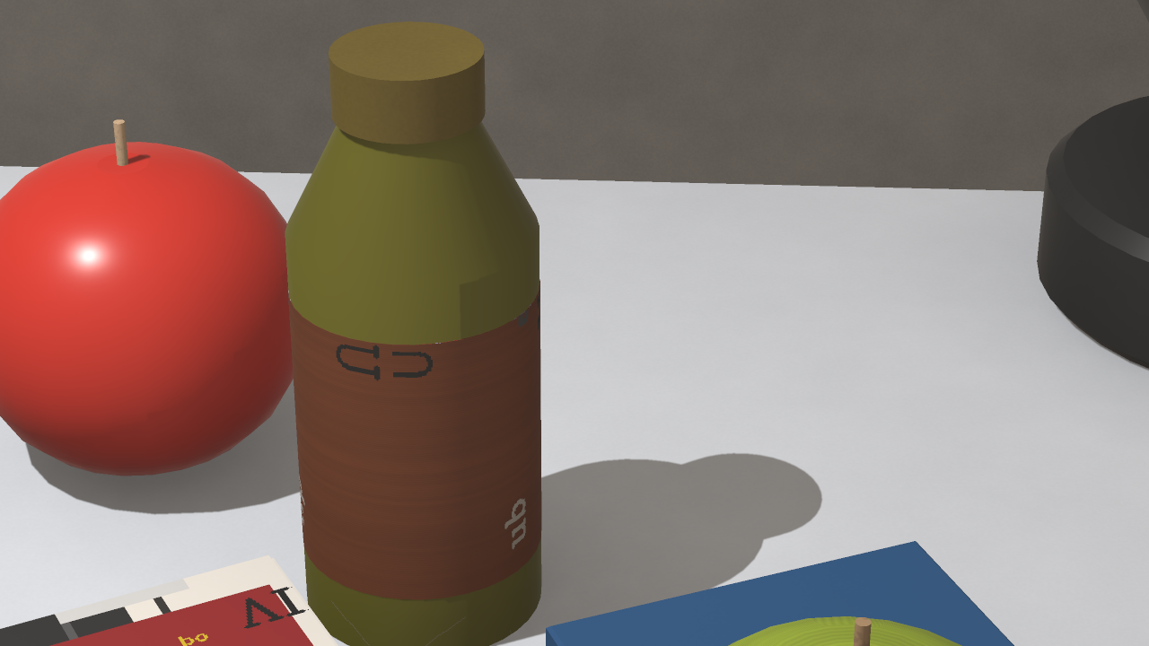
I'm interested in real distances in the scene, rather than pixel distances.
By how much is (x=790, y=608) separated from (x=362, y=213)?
115 mm

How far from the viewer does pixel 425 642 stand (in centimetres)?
51.4

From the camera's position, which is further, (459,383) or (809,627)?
(459,383)

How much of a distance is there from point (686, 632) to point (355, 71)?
126mm

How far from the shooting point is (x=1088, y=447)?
1.939ft

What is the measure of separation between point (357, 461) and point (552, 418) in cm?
11.3

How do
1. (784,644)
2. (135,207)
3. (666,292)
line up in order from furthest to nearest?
(666,292) → (135,207) → (784,644)

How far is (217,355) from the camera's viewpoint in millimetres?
544

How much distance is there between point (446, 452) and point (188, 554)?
0.285 feet

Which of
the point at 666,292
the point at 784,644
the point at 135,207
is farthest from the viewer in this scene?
the point at 666,292

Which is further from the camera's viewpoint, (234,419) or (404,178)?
(234,419)

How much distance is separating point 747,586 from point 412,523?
2.69 inches

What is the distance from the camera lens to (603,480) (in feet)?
1.895

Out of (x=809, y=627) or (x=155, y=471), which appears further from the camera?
(x=155, y=471)

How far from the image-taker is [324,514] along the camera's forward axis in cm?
50.9

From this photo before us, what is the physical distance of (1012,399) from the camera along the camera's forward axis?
0.611m

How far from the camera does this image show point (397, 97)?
1.533ft

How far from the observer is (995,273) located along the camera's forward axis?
670mm

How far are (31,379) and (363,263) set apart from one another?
106 mm

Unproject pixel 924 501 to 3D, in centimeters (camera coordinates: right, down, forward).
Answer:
(8.0, 4.1, 57.0)

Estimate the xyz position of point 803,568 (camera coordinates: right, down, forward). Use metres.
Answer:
(0.046, 0.050, 0.504)

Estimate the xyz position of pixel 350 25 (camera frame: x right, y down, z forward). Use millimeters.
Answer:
(-75, -100, 832)

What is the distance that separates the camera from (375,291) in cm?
47.6
